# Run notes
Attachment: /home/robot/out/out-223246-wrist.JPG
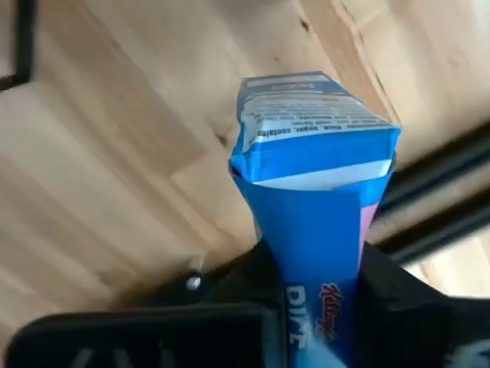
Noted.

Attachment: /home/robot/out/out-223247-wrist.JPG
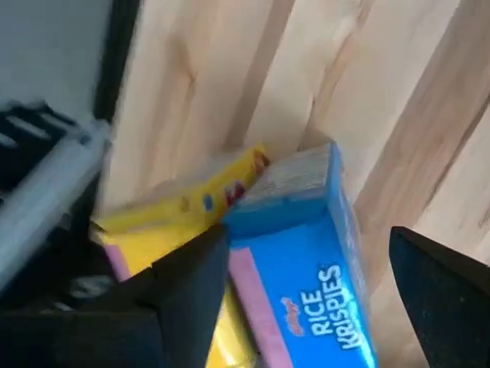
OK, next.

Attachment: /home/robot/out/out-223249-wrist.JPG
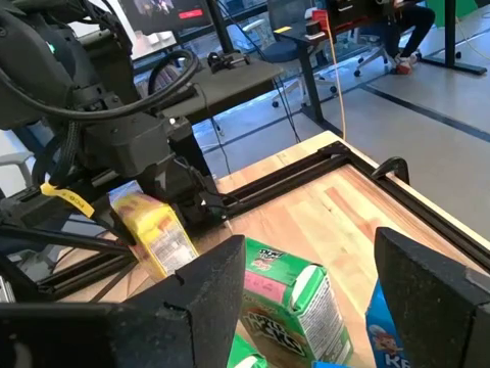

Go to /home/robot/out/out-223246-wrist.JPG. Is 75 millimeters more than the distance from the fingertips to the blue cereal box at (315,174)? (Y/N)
Y.
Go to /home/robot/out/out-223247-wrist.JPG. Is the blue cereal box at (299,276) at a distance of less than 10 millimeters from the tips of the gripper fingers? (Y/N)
N.
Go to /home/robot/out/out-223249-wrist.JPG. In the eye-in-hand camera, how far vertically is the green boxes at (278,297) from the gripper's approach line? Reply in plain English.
In the end effector's frame, the green boxes at (278,297)'s up/down displacement from the approach line is 81 millimeters down.
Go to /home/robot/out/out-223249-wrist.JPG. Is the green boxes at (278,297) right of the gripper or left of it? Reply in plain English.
The lateral correction needed for the green boxes at (278,297) is to the left.
